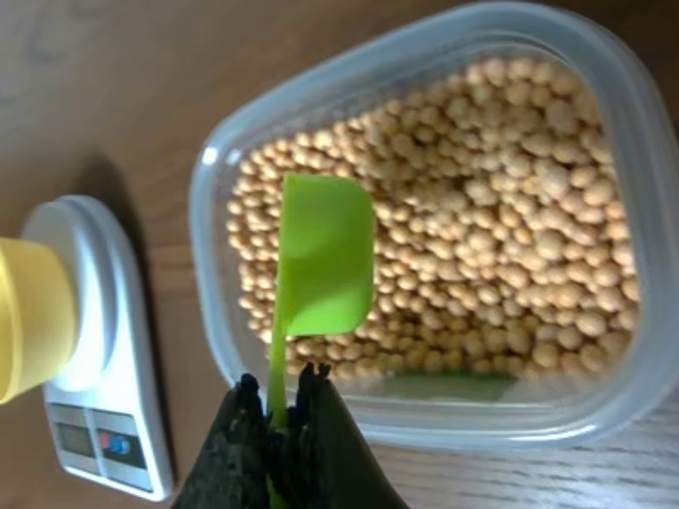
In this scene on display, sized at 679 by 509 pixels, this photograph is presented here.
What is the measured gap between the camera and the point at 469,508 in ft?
0.787

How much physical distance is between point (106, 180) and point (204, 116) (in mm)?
125

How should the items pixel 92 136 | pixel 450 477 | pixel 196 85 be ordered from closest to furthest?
pixel 450 477 < pixel 196 85 < pixel 92 136

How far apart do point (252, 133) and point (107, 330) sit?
21.4cm

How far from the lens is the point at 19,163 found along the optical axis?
498 mm

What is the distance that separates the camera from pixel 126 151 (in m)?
0.379

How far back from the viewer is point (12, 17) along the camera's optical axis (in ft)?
1.605

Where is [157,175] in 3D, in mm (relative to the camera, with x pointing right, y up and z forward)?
(-123, 53, 357)

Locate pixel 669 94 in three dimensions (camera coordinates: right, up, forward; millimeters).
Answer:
(102, 51, 185)

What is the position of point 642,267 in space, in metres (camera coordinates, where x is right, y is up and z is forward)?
(0.064, -0.002, 0.127)

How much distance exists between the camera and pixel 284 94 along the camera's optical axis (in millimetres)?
188

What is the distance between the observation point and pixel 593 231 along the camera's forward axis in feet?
0.500

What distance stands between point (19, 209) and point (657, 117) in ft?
1.764

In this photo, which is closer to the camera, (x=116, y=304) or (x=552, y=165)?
(x=552, y=165)

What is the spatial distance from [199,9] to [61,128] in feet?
0.650

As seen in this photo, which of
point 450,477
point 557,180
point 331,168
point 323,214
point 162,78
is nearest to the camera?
point 323,214

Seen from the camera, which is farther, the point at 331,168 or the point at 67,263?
the point at 67,263

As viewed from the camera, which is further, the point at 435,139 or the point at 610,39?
the point at 435,139

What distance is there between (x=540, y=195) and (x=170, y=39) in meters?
0.270

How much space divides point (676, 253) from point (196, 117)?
0.270 metres

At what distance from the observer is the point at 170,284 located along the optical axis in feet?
1.165

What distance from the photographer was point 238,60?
0.989 feet

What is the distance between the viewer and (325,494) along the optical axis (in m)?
0.062
